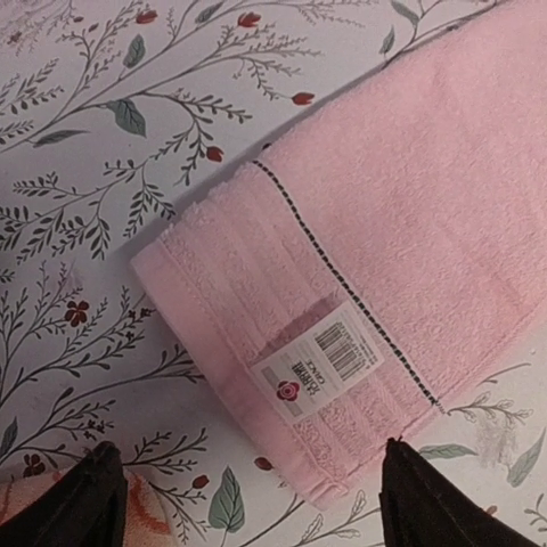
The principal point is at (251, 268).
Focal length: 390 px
> Relative to the point where the closed fingertips meet, find the position of the white label along the camera axes x right, y down, z forward. Give the answer in metres.
(0.027, -0.011, 0.062)
